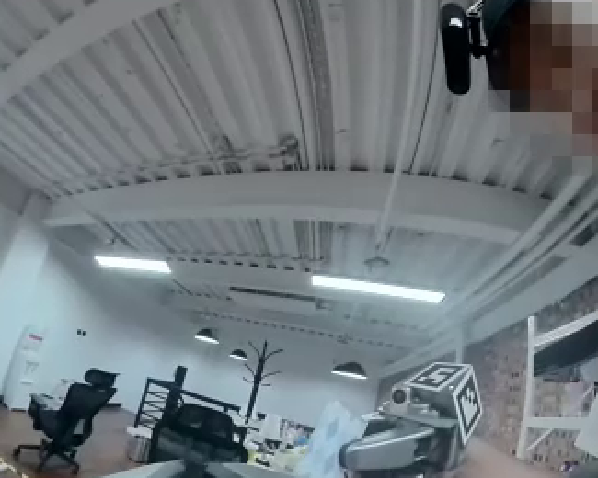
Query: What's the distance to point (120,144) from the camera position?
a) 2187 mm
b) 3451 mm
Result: a
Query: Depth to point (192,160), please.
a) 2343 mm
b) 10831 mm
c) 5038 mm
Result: a
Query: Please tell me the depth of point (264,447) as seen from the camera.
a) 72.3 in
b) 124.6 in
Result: a
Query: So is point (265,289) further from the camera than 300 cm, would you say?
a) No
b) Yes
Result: b
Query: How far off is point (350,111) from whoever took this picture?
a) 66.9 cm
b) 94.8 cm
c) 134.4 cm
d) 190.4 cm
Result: d
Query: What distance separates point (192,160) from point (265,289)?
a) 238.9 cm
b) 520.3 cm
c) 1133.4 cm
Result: a
